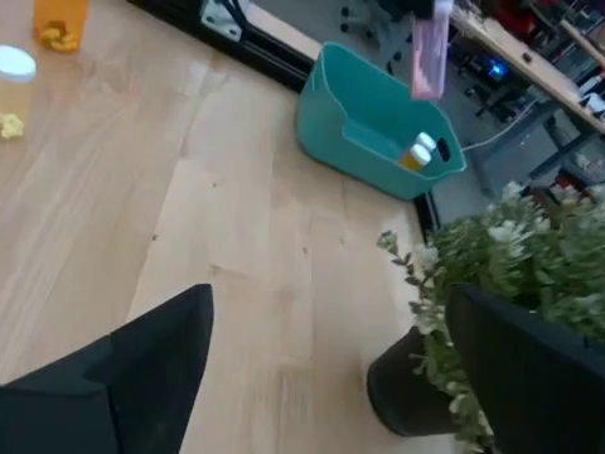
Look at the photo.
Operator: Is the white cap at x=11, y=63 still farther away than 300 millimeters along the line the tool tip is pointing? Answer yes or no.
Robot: no
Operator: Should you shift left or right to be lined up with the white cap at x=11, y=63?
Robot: left
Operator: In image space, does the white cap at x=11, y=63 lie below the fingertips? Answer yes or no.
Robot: no
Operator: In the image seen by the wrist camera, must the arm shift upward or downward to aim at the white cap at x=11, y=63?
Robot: up
